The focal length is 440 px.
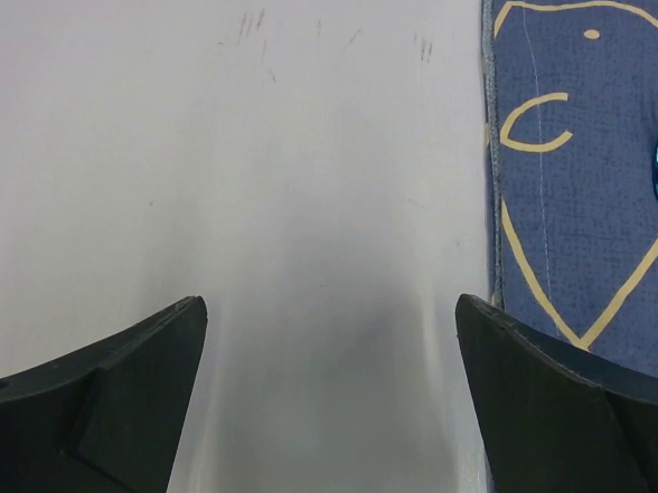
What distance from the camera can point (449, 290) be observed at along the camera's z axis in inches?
6.96

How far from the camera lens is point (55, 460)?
0.07m

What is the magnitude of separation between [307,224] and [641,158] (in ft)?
0.50

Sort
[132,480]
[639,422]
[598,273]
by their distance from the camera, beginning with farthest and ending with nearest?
[598,273]
[132,480]
[639,422]

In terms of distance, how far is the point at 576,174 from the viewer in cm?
19.3

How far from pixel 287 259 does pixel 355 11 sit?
5.62 inches

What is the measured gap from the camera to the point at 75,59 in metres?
0.23

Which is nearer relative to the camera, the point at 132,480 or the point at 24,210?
the point at 132,480

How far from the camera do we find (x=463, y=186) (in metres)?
0.19

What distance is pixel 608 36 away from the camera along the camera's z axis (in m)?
0.22

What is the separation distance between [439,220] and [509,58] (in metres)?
0.10

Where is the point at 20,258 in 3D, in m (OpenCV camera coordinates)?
(-0.133, 0.005, 0.185)

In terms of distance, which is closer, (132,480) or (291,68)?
(132,480)

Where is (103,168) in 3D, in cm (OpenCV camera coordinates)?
(-10.5, -3.6, 20.1)

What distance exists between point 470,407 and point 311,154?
125mm

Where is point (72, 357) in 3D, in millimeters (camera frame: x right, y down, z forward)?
(-55, 24, 92)

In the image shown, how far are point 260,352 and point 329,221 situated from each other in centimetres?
6.2

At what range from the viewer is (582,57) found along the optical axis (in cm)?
21.6

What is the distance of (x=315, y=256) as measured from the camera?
0.601 ft

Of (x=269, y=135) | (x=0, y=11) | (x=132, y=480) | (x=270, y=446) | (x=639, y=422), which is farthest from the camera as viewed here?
(x=0, y=11)

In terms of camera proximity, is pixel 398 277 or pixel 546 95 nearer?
pixel 398 277

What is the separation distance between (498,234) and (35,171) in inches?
8.31

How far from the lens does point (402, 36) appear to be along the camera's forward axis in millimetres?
225
